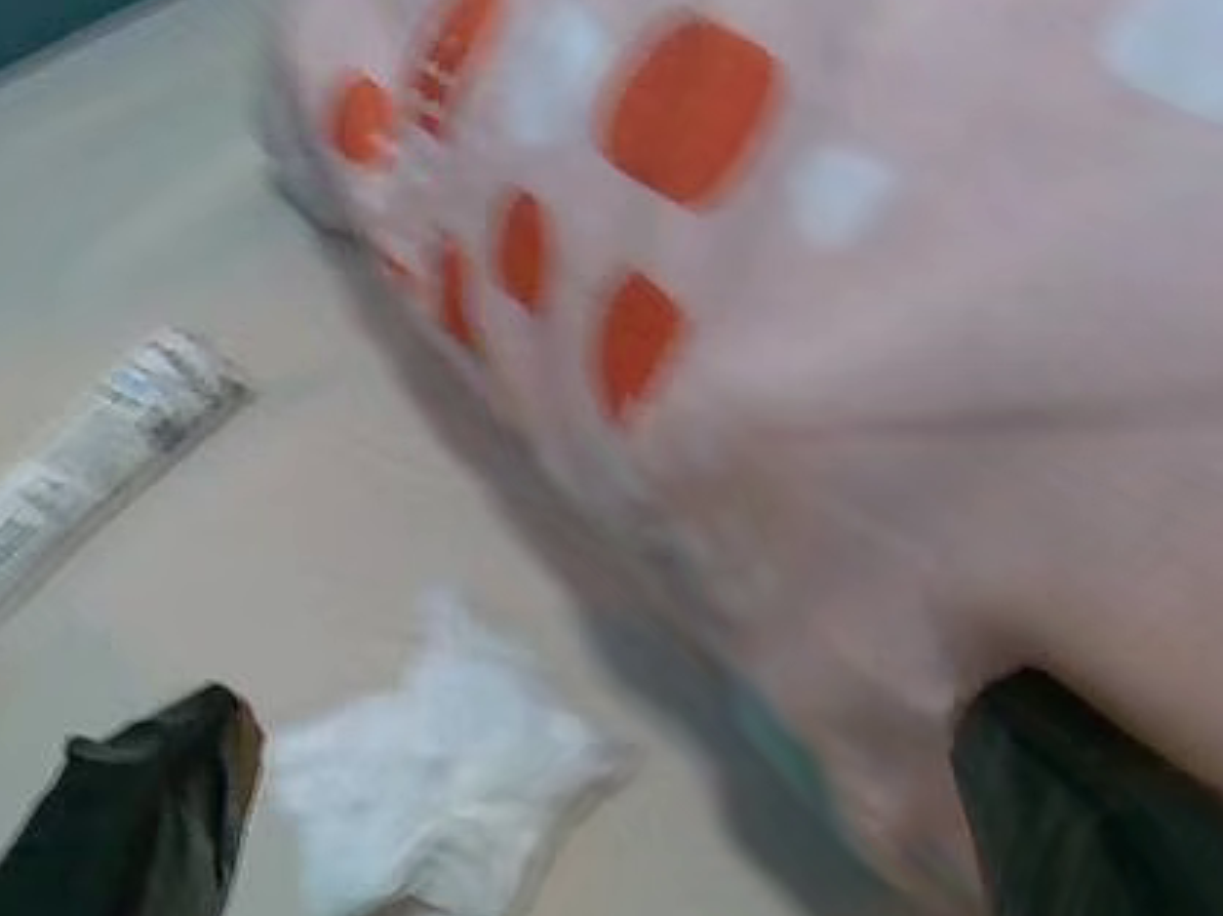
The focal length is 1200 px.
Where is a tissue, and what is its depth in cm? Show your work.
Location: (425, 779)
Edge pixels: (307, 912), (544, 682)
Apparent span = √((544 - 307)² + (912 - 682)²) = 330 px
Physical span ≈ 5.4 cm
Distance from the camera = focal length · physical span / apparent span = 1200 · 5.4 / 330 = 19.6 cm
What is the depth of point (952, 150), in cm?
10.2
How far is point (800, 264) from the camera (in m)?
0.116
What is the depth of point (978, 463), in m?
0.094
